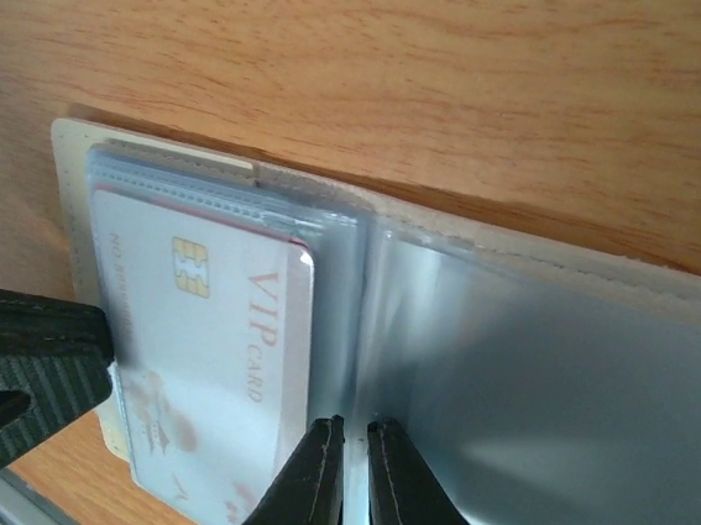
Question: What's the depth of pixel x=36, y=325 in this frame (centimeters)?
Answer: Around 10.6 centimeters.

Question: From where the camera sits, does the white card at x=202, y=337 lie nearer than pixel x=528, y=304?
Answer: No.

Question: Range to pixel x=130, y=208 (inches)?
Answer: Close to 3.8 inches.

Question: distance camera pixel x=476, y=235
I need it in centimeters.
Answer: Close to 7.2 centimeters.

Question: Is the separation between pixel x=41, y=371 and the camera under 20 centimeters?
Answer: Yes.

